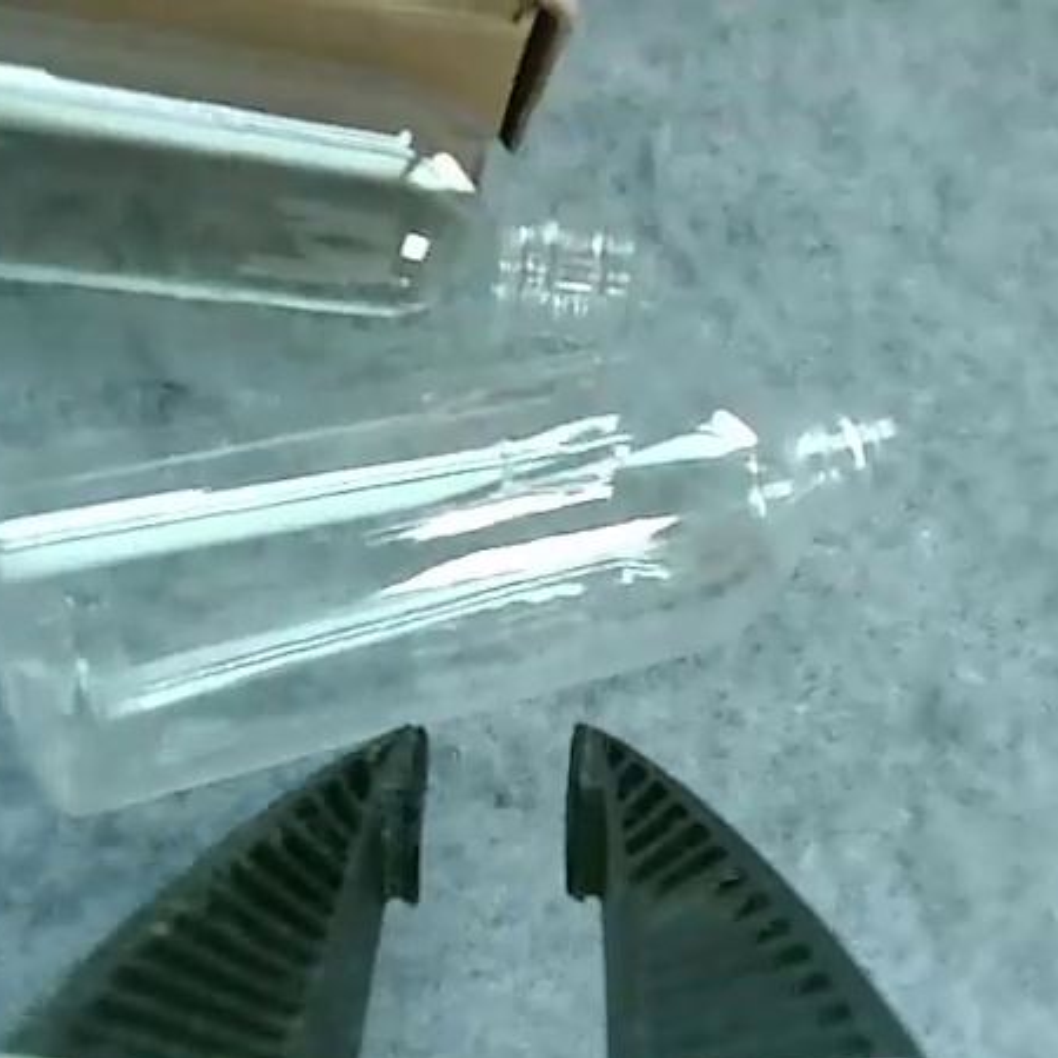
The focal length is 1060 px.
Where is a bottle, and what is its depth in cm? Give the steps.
Location: (219, 612)
Endpoints: (426, 412), (465, 711)
Size in the image = √((465 − 426)² + (711 − 412)²) = 302 px
Physical size ≈ 4.4 cm
Distance from the camera = focal length × physical size / size in the image = 1060 × 4.4 / 302 = 15.4 cm
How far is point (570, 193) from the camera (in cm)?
16.9
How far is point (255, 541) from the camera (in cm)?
14.7
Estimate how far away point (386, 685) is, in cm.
14.7
